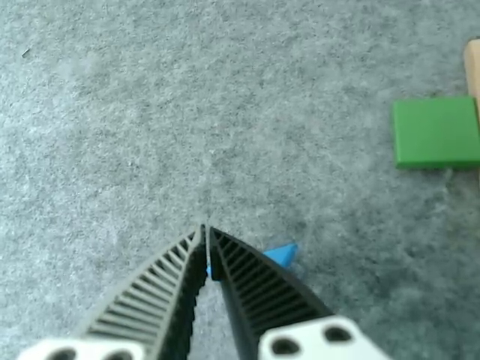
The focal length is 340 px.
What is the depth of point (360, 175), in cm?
17.4
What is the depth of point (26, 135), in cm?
24.6
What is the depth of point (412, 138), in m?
0.163
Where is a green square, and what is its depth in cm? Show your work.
Pixel: (437, 132)
Edges: (435, 98), (438, 167)
Size in pixels = √((438 - 435)² + (167 - 98)²) = 69 px
Real size ≈ 3.5 cm
Distance = focal length × real size / size in pixels = 340 × 3.5 / 69 = 17.2 cm
